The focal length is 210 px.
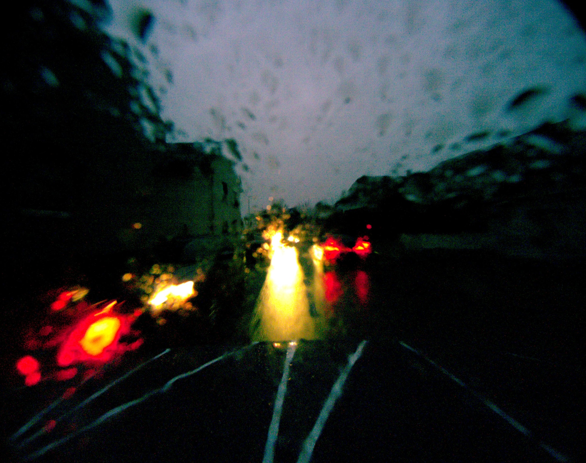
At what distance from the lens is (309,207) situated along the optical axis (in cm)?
4668

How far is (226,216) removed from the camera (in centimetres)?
1554

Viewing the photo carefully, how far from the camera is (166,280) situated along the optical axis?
123 inches

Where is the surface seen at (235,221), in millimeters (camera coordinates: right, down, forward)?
(-5042, -866, 18392)

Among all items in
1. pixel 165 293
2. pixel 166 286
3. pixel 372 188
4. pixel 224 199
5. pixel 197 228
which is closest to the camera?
pixel 165 293

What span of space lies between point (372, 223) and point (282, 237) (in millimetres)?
12003

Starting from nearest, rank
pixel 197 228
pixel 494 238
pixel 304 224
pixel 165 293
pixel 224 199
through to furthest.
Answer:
pixel 165 293 → pixel 494 238 → pixel 197 228 → pixel 224 199 → pixel 304 224

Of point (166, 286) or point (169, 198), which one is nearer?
point (166, 286)

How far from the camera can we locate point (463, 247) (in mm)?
9875

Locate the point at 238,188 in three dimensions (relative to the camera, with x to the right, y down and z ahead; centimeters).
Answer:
(-520, -409, 1999)

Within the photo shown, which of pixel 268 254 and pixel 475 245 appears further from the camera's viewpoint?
pixel 268 254

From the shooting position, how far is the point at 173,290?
2830 mm

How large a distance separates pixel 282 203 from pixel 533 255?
2286 inches

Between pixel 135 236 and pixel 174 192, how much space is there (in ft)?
20.8

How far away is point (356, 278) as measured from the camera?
307 inches

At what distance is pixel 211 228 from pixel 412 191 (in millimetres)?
22685

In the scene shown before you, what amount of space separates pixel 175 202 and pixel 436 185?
2287 cm

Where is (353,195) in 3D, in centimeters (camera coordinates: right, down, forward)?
(988, -593, 3431)

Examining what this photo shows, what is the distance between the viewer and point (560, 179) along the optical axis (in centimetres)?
1213

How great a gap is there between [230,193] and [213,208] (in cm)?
408

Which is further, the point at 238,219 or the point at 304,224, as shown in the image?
the point at 304,224

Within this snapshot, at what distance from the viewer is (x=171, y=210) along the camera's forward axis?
43.0 feet

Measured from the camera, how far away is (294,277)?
797 cm
